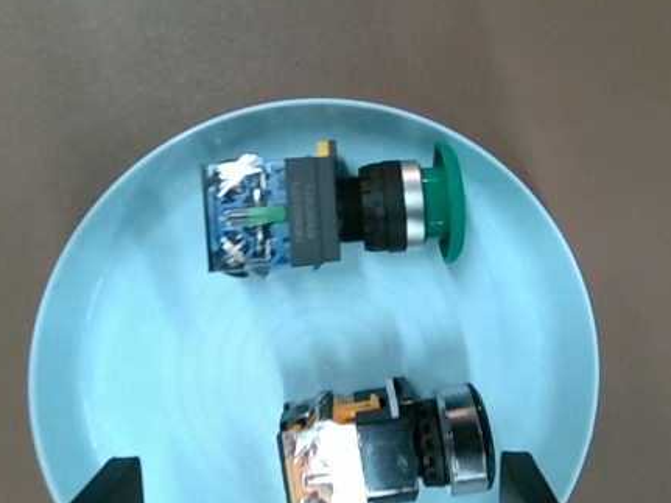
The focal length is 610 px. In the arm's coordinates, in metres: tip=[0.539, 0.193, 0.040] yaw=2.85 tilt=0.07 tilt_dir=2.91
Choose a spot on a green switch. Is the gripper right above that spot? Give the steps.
Green switch: pixel (327, 212)
Spot straight below the gripper: (325, 436)
Gap right in the image ≈ 0.004 m
Gap up in the image ≈ 0.068 m
Image right, in the arm's axes = (cos(yaw), sin(yaw)) = (cos(2.85), sin(2.85)) = (-0.958, 0.287)
Image up, in the arm's axes = (-sin(yaw), cos(yaw)) = (-0.287, -0.958)
Move = gap right × image right + gap up × image up = 0.004 × (-0.958, 0.287) + 0.068 × (-0.287, -0.958) = (-0.023, -0.064) m
Goal = tip + move = (0.539, 0.193) + (-0.023, -0.064) = (0.516, 0.129) m
Distance to move = √((-0.023)² + (-0.064)²) = 0.068 m
Lined up (within 0.02 m)? 0.068 ≥ 0.02, so no
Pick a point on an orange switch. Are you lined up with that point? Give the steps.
Orange switch: pixel (380, 460)
Spot straight below the gripper: (325, 436)
Gap right in the image ≈ 0.017 m
Gap up in the image ≈ -0.008 m
Image right, in the arm's axes = (cos(yaw), sin(yaw)) = (cos(2.85), sin(2.85)) = (-0.958, 0.287)
Image up, in the arm's axes = (-sin(yaw), cos(yaw)) = (-0.287, -0.958)
Move = gap right × image right + gap up × image up = 0.017 × (-0.958, 0.287) + (-0.008) × (-0.287, -0.958) = (-0.014, 0.013) m
Goal = tip + move = (0.539, 0.193) + (-0.014, 0.013) = (0.525, 0.206) m
Distance to move = √((-0.014)² + 0.013²) = 0.019 m
Lined up (within 0.02 m)? 0.019 < 0.02, so yes
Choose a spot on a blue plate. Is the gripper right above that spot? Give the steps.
Blue plate: pixel (94, 372)
Spot straight below the gripper: (325, 436)
Gap right in the image ≈ -0.077 m
Gap up in the image ≈ 0.016 m
Image right, in the arm's axes = (cos(yaw), sin(yaw)) = (cos(2.85), sin(2.85)) = (-0.958, 0.287)
Image up, in the arm's axes = (-sin(yaw), cos(yaw)) = (-0.287, -0.958)
Move = gap right × image right + gap up × image up = -0.077 × (-0.958, 0.287) + 0.016 × (-0.287, -0.958) = (0.069, -0.037) m
Goal = tip + move = (0.539, 0.193) + (0.069, -0.037) = (0.608, 0.156) m
Distance to move = √(0.069² + (-0.037)²) = 0.078 m
Lined up (within 0.02 m)? 0.078 ≥ 0.02, so no
